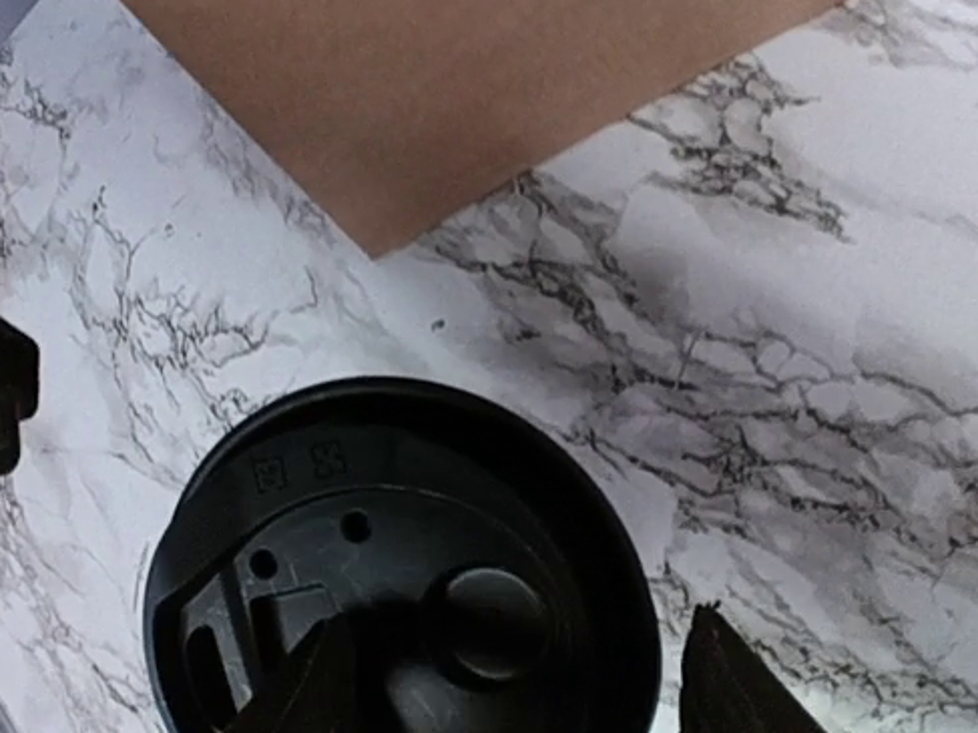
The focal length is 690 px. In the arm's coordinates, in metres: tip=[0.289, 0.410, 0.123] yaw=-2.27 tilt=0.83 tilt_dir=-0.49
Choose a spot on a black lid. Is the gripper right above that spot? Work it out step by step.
Black lid: pixel (404, 507)
Spot straight below the gripper: (519, 652)
Offset right in the picture ≈ -0.015 m
Offset up in the picture ≈ 0.021 m
Picture right, in the arm's axes = (cos(yaw), sin(yaw)) = (cos(-2.27), sin(-2.27)) = (-0.644, -0.765)
Picture up, in the arm's axes = (-sin(yaw), cos(yaw)) = (0.765, -0.644)
Move = offset right × picture right + offset up × picture up = -0.015 × (-0.644, -0.765) + 0.021 × (0.765, -0.644) = (0.026, -0.002) m
New position = tip + move = (0.289, 0.410) + (0.026, -0.002) = (0.315, 0.408) m
Length of the move = √(0.026² + (-0.002)²) = 0.026 m
Lined up (within 0.02 m)? 0.026 ≥ 0.02, so no
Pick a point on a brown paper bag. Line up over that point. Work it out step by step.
Brown paper bag: pixel (418, 7)
Spot straight below the gripper: (519, 652)
Offset right in the picture ≈ -0.032 m
Offset up in the picture ≈ 0.152 m
Picture right, in the arm's axes = (cos(yaw), sin(yaw)) = (cos(-2.27), sin(-2.27)) = (-0.644, -0.765)
Picture up, in the arm's axes = (-sin(yaw), cos(yaw)) = (0.765, -0.644)
Move = offset right × picture right + offset up × picture up = -0.032 × (-0.644, -0.765) + 0.152 × (0.765, -0.644) = (0.137, -0.073) m
New position = tip + move = (0.289, 0.410) + (0.137, -0.073) = (0.426, 0.337) m
Length of the move = √(0.137² + (-0.073)²) = 0.155 m
Lined up already (within 0.02 m)? 0.155 ≥ 0.02, so no
